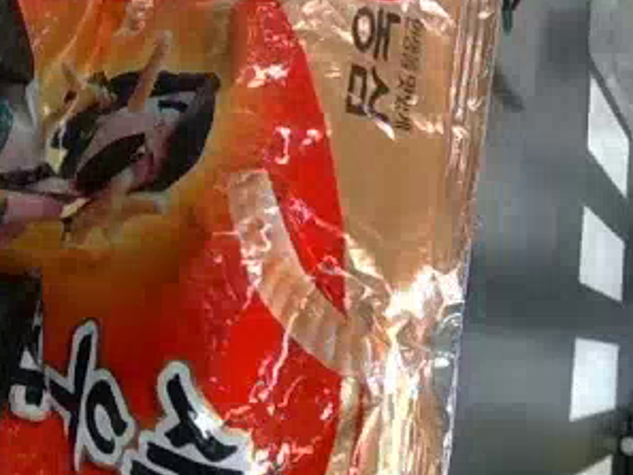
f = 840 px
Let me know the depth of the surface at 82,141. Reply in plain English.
The surface at 82,141 is at a depth of 164 mm.
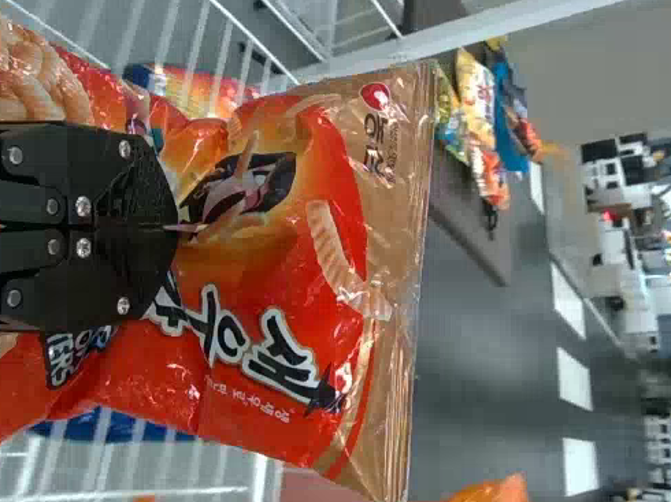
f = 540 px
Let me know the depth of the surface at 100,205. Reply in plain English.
The surface at 100,205 is at a depth of 132 mm.
